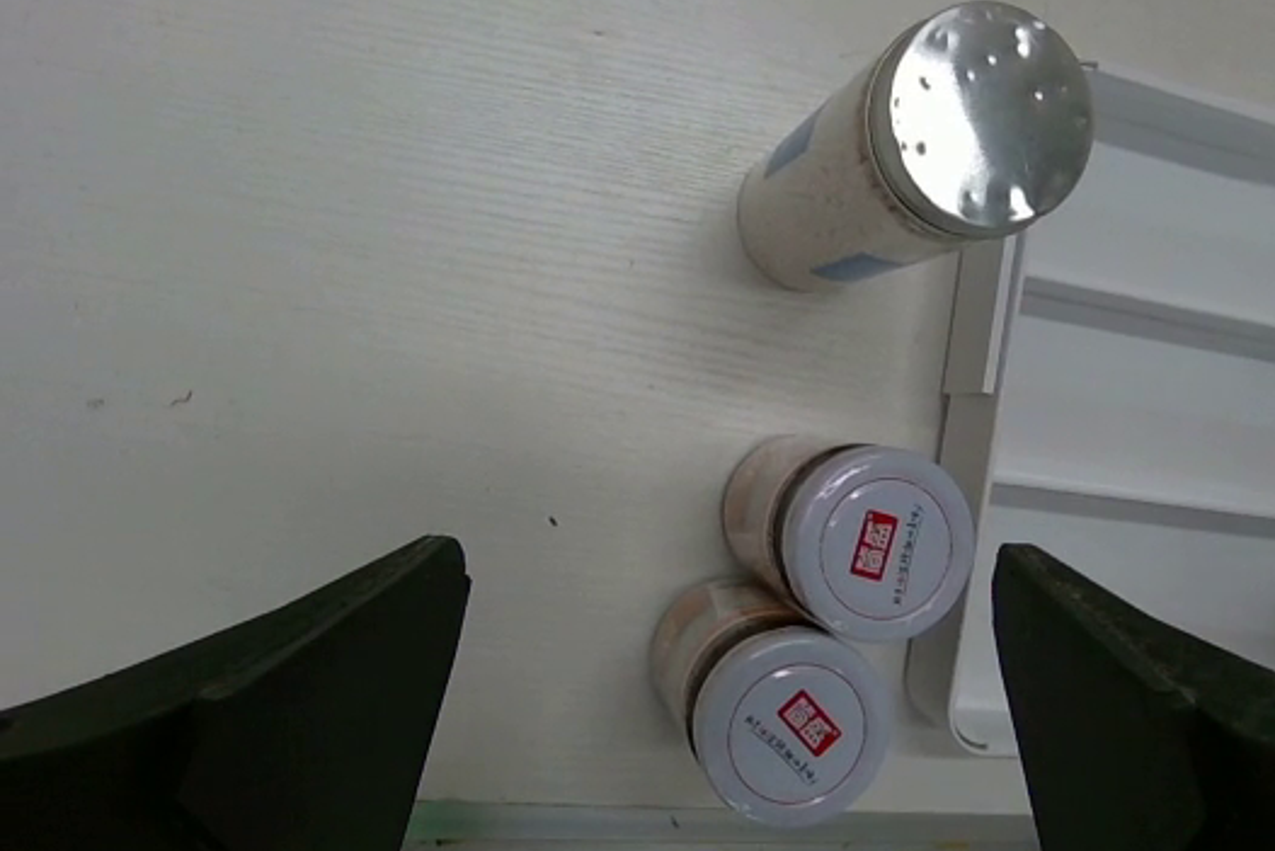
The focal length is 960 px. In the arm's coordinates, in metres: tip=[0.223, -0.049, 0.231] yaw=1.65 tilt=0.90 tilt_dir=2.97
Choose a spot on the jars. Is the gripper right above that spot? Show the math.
Jars: at (788, 718)
Spot straight below the gripper: (572, 483)
Error right in the picture ≈ 0.055 m
Error up in the picture ≈ -0.067 m
Picture right, in the arm's axes = (cos(yaw), sin(yaw)) = (cos(1.65), sin(1.65)) = (-0.079, 0.997)
Picture up, in the arm's axes = (-sin(yaw), cos(yaw)) = (-0.997, -0.079)
Move = error right × picture right + error up × picture up = 0.055 × (-0.079, 0.997) + (-0.067) × (-0.997, -0.079) = (0.062, 0.060) m
New position = tip + move = (0.223, -0.049) + (0.062, 0.060) = (0.285, 0.011) m
Length of the move = √(0.062² + 0.060²) = 0.086 m
Lined up (within 0.02 m)? 0.086 ≥ 0.02, so no
